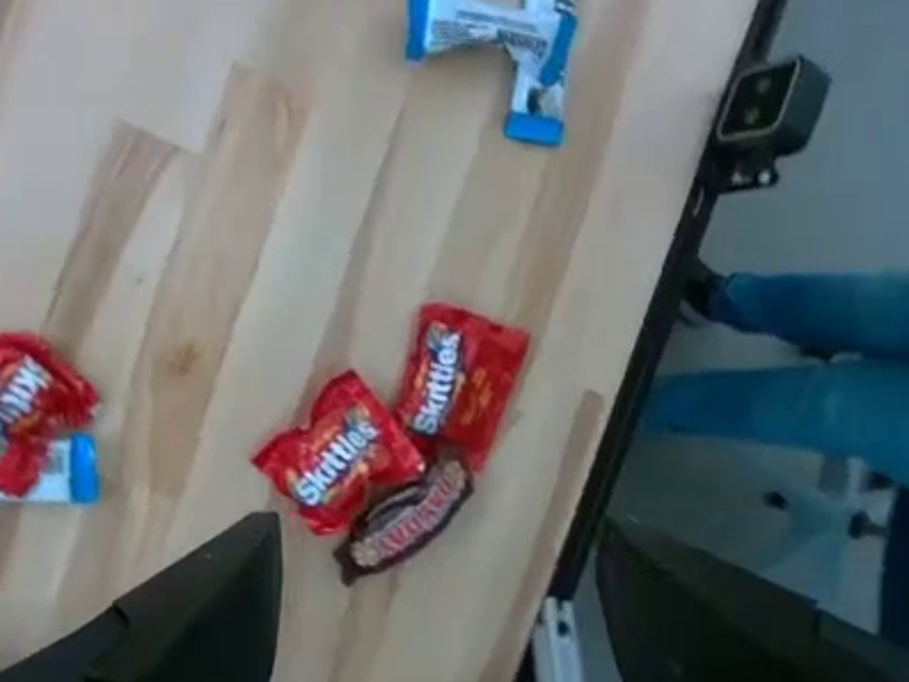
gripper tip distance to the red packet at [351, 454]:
0.27 metres
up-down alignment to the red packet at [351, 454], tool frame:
0.09 metres down
